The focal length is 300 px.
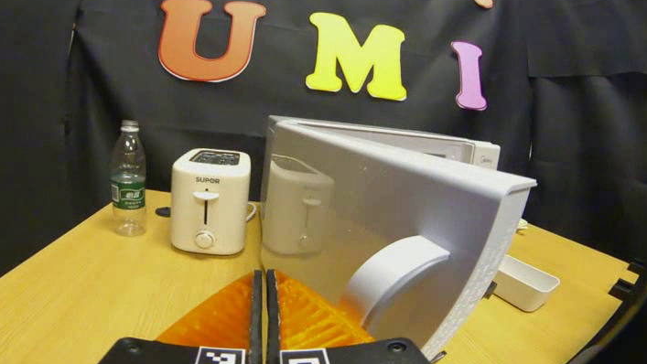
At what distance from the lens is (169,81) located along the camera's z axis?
658 mm

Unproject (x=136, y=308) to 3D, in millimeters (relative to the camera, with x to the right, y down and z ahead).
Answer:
(-197, 173, 252)

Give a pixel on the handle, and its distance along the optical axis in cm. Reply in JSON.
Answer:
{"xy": [392, 267], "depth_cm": 12.3}

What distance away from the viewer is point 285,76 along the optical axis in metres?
0.768

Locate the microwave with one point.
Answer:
(386, 135)

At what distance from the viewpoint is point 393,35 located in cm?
83.8

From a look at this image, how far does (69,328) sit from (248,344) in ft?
0.852

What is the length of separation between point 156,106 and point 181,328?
74.9 cm

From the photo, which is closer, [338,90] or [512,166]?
[338,90]

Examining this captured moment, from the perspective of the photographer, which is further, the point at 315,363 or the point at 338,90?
the point at 338,90

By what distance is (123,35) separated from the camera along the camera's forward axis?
0.562 meters

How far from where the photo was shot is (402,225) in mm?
153

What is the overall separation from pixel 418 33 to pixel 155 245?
1.032m

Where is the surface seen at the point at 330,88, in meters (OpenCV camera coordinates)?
(0.028, -0.309, 0.816)

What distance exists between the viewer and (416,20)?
0.850 meters

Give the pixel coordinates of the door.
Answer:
(396, 214)

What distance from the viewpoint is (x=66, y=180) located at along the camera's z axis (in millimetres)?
588

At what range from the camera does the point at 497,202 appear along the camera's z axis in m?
0.104

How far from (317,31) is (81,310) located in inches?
36.03
